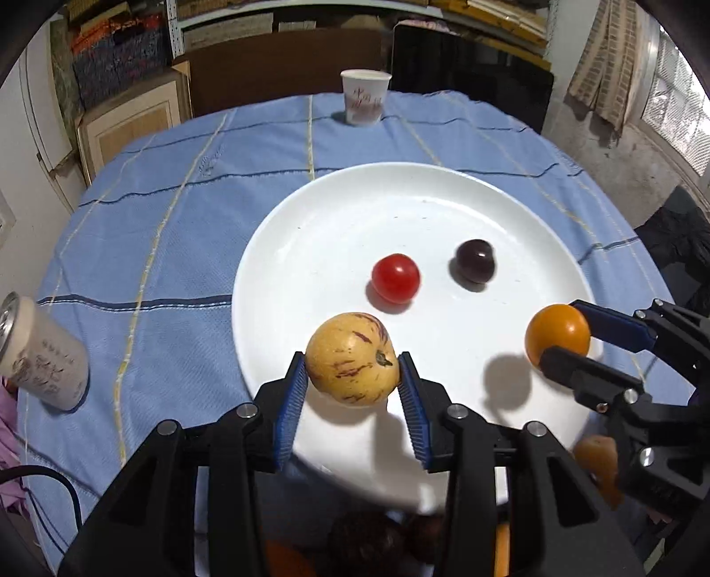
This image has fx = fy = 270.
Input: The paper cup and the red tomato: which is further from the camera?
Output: The paper cup.
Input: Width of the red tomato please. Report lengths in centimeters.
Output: 3.1 centimetres.
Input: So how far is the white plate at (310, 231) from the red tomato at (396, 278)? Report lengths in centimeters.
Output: 7.6 centimetres.
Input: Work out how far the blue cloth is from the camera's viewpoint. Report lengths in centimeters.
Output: 20.5 centimetres.
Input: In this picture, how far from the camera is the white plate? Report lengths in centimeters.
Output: 19.5 centimetres.
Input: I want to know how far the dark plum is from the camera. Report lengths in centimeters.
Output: 17.3 centimetres.
